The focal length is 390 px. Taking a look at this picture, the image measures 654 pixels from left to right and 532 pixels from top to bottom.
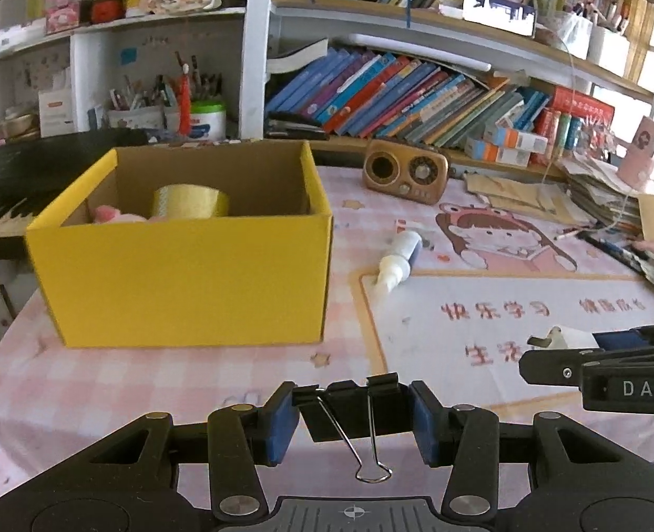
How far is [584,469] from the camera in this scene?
0.188 ft

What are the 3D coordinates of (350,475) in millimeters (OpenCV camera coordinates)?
(15, 149, 253)

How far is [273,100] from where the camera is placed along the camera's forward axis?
750 millimetres

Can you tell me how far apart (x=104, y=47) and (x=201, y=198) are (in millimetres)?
716

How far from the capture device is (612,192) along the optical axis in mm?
625

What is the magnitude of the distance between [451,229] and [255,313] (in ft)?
1.154

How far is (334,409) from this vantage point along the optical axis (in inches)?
5.31

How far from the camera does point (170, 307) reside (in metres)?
0.280

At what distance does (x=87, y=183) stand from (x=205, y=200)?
0.419 feet

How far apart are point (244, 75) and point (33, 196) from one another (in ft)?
1.402

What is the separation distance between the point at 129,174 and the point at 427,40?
0.701 metres

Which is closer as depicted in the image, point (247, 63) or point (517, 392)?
point (517, 392)

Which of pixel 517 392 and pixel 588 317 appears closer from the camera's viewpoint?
pixel 517 392

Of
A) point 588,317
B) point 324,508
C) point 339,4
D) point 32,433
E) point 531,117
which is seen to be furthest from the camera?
point 531,117

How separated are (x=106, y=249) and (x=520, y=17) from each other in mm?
804

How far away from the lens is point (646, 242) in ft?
1.820

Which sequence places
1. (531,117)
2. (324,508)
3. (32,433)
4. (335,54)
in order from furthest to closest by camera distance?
(531,117) → (335,54) → (32,433) → (324,508)

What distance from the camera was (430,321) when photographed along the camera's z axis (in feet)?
1.193

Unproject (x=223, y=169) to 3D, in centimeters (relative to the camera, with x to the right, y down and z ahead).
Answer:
(-12.1, -11.2, 43.6)

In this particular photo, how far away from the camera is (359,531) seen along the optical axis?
5.1cm

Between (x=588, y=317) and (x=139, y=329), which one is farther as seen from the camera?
(x=588, y=317)

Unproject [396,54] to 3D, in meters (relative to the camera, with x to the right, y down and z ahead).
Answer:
(0.133, -0.437, 0.717)

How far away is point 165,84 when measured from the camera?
80.0 cm
